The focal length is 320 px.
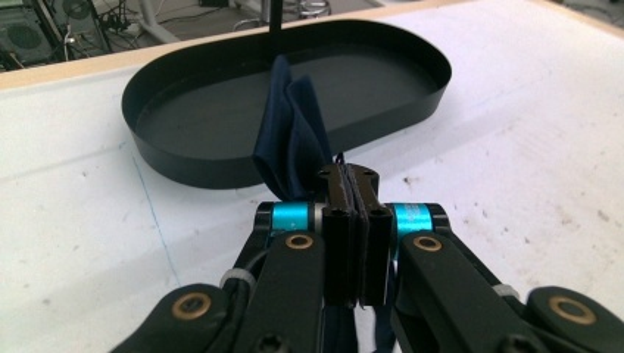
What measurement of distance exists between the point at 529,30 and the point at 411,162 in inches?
14.79

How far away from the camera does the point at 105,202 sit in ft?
0.680

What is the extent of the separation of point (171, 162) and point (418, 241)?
0.179 metres

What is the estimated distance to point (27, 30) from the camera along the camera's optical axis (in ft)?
3.414

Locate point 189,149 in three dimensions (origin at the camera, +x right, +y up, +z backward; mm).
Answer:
(-95, 21, -245)

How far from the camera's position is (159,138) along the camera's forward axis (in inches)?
9.81

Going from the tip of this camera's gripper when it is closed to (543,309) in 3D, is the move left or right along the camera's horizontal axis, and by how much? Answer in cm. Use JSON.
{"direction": "right", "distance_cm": 2.9}

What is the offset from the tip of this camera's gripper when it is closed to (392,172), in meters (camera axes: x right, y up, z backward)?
(0.052, 0.010, -0.133)

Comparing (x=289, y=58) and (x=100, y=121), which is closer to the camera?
(x=100, y=121)

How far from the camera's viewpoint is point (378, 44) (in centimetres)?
36.7

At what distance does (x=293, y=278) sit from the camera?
60 mm

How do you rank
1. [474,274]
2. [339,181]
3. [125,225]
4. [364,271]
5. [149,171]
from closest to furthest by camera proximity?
[474,274]
[364,271]
[339,181]
[125,225]
[149,171]

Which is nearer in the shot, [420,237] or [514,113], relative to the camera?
[420,237]

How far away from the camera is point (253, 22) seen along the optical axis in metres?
1.803

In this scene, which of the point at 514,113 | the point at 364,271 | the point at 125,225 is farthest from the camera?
the point at 514,113

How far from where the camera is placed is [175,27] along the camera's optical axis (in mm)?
1738

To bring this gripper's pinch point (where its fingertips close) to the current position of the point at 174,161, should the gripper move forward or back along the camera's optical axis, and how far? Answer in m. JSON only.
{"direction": "forward", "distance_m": 0.092}

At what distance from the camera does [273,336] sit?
48 mm

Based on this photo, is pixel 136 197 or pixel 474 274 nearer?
pixel 474 274

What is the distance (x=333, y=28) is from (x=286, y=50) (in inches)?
2.38

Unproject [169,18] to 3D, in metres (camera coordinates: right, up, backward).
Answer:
(-0.809, 0.901, -1.804)

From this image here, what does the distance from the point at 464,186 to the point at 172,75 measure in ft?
0.874

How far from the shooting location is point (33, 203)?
202 mm

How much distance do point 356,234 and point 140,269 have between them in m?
0.150

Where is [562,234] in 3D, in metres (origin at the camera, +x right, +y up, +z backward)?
(0.174, -0.040, -0.220)

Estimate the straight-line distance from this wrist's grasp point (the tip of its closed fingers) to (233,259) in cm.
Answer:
10.2

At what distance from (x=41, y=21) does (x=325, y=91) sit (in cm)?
128.3
